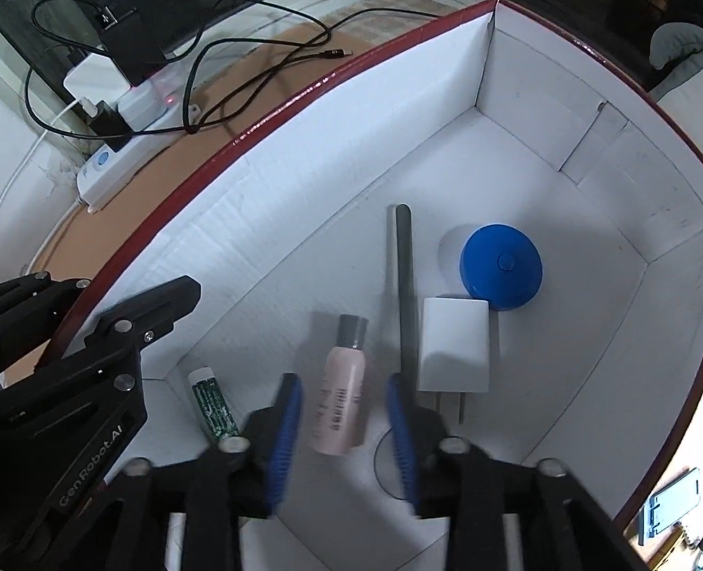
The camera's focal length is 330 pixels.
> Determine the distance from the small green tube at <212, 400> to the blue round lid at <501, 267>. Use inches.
6.9 inches
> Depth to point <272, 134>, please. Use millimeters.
112 millimeters
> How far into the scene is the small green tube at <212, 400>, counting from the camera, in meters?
0.163 meters
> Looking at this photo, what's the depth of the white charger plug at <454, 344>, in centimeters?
15.3 centimeters
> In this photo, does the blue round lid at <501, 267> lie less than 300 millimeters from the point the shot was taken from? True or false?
true
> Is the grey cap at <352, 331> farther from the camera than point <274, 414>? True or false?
true
